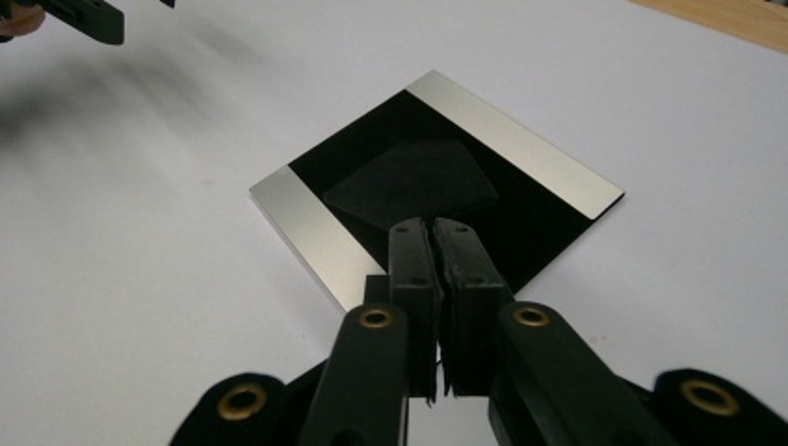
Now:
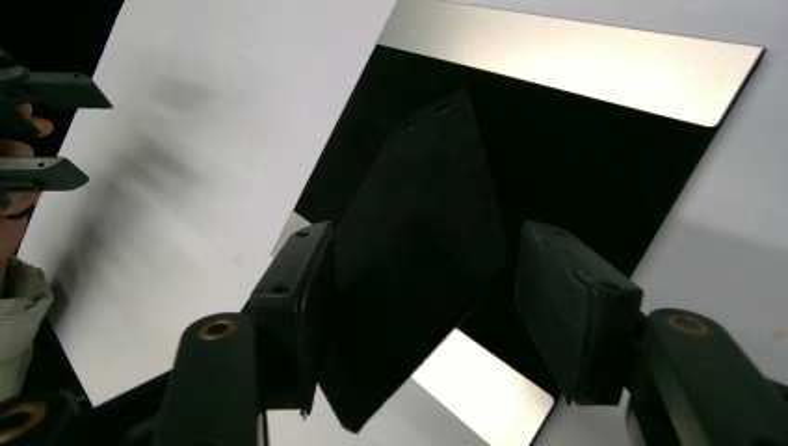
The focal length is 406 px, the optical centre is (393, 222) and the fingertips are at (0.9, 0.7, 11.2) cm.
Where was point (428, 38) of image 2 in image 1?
[442, 102]
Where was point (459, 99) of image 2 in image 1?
[457, 145]
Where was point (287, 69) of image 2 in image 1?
[325, 71]
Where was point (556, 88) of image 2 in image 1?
[515, 166]
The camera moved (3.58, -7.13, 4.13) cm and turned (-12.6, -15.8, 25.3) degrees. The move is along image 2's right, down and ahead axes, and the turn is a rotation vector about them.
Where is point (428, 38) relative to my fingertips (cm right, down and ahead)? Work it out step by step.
Same point in image 1: (442, 102)
Lens distortion: small
With the camera's turn undone = (442, 102) rotated by (12.6, 15.8, -25.3) degrees = (481, -50)
Disparity in y = -50 - 38 = -88 px
Pixels from centre = -50 - 222 = -272 px
Depth = (focal length × move down - pixels from centre × move ahead) / disparity = (406 × (-7.13) - (-272) × 4.13) / (-88) = (-2894.78 - (-1123.36)) / (-88) = -1771.42 / (-88) = 20.1 cm
Right of the camera = (x - centre x) × depth / focal length = (428 - 393) × 20.1 / 406 = 1.7 cm
Down from the camera = (y - centre y) × depth / focal length = (38 - 222) × 20.1 / 406 = -9.1 cm
From the fingertips = (right, down, depth) - fingertips = (1.7, -9.1, 20.1) - (0.9, 0.7, 11.2) = (0.8, -9.8, 8.9) cm
Between the fingers? no
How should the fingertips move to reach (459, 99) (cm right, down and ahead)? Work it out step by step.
Same point in image 1: (457, 145)
Lens distortion: small
With the camera's turn undone = (457, 145) rotated by (12.6, 15.8, -25.3) degrees = (518, -12)
Disparity in y = -12 - 99 = -111 px
Pixels from centre = -12 - 222 = -234 px
Depth = (focal length × move down - pixels from centre × move ahead) / disparity = (406 × (-7.13) - (-234) × 4.13) / (-111) = (-2894.78 - (-966.42)) / (-111) = -1928.36 / (-111) = 17.4 cm
Right of the camera = (x - centre x) × depth / focal length = (459 - 393) × 17.4 / 406 = 2.8 cm
Down from the camera = (y - centre y) × depth / focal length = (99 - 222) × 17.4 / 406 = -5.3 cm
From the fingertips = (right, down, depth) - fingertips = (2.8, -5.3, 17.4) - (0.9, 0.7, 11.2) = (1.9, -6.0, 6.2) cm
Between the fingers? no
